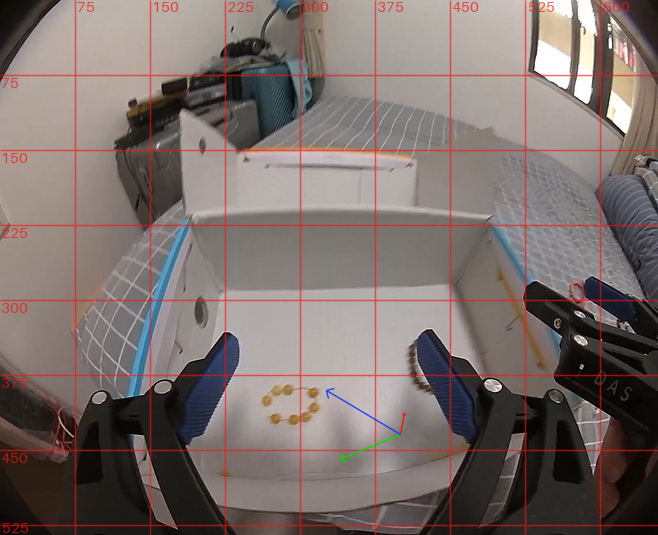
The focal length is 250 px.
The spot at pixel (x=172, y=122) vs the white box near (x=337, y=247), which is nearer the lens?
the white box near (x=337, y=247)
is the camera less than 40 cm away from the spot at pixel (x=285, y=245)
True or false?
true
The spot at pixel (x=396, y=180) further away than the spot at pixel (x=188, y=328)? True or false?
true
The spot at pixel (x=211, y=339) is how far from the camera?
25.9 cm
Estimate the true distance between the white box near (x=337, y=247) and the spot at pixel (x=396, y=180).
26.7 cm
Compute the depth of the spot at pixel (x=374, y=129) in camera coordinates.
82.8 cm
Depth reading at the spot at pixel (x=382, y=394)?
23.2 cm
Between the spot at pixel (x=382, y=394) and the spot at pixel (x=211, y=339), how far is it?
19.6 cm
